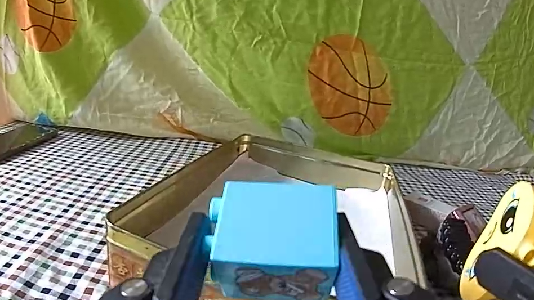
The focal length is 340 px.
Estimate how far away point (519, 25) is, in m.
0.55
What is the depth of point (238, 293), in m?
0.10
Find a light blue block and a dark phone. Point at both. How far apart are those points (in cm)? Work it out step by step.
Light blue block: pixel (275, 246), depth ≈ 9.7 cm
Dark phone: pixel (22, 137), depth ≈ 40.4 cm
Gap across the image ≈ 35.5 cm
Depth gap = 40.4 - 9.7 = 30.7 cm
Straight-line distance = √(gap across the image² + depth gap²) = √(35.5² + 30.7²) = 46.9 cm
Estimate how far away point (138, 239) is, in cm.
17.3
